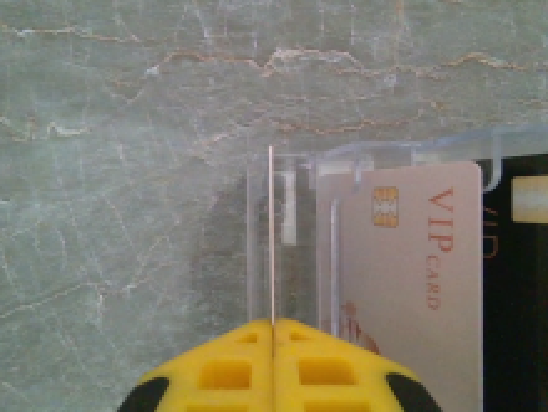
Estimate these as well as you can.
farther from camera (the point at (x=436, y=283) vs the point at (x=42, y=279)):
the point at (x=42, y=279)
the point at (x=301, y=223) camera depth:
14.8 centimeters
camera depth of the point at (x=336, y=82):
14.8 centimeters
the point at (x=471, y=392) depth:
7.5 centimeters
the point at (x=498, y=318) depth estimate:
7.9 centimeters
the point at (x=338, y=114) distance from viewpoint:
14.9 centimeters
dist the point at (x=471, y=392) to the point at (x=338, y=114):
10.9 centimeters
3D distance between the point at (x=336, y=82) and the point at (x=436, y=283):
9.8 centimeters
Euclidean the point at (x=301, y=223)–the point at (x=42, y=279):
10.9 centimeters
